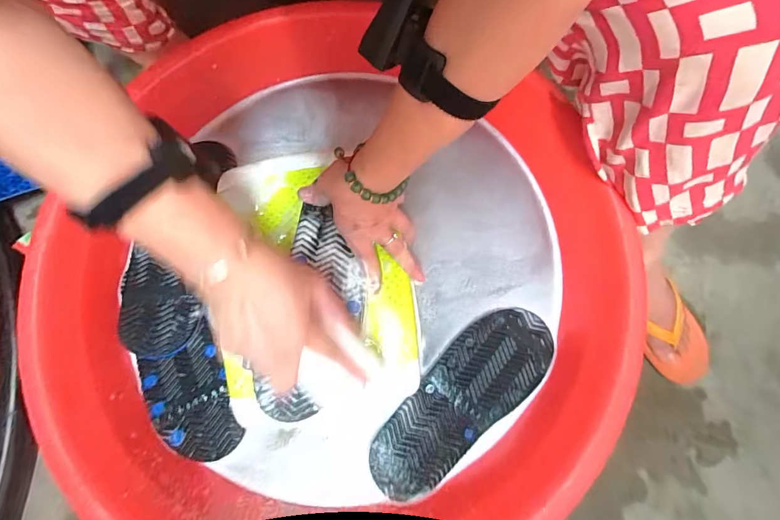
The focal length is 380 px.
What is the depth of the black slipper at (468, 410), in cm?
45.4
